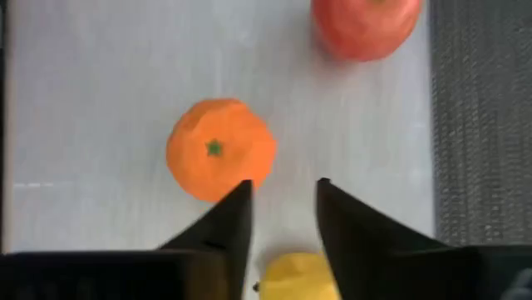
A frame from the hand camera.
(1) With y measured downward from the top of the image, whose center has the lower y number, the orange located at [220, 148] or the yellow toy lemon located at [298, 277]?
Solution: the orange
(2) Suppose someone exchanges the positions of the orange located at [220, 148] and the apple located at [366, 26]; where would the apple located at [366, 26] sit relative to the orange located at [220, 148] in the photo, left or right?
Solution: left
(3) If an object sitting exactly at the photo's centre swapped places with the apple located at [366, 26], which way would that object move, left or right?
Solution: right
